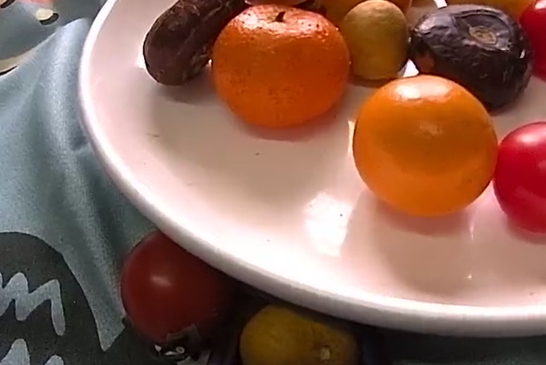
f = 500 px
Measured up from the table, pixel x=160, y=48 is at 3 centimetres.
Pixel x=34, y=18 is 0 centimetres above the table.
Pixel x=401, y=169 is 2 centimetres above the table.
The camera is 12 centimetres above the table.
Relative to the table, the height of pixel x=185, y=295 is 2 centimetres.
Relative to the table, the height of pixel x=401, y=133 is 3 centimetres.
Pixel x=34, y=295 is 0 centimetres above the table.
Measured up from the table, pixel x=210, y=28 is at 3 centimetres.
